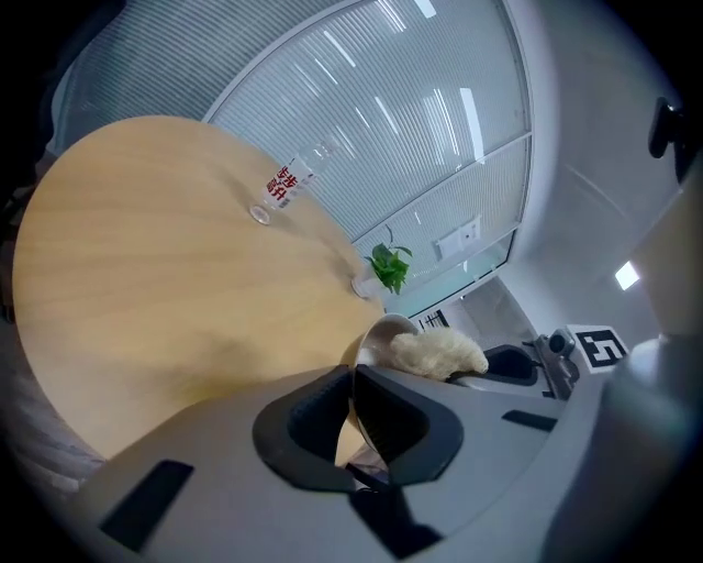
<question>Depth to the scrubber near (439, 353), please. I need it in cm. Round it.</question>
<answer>approx. 10 cm</answer>
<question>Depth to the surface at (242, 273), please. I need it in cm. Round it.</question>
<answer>approx. 23 cm</answer>
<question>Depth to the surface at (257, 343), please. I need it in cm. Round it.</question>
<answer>approx. 19 cm</answer>
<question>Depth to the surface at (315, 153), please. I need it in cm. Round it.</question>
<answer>approx. 26 cm</answer>
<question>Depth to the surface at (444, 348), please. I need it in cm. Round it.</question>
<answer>approx. 10 cm</answer>
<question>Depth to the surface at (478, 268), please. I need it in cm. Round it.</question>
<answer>approx. 163 cm</answer>
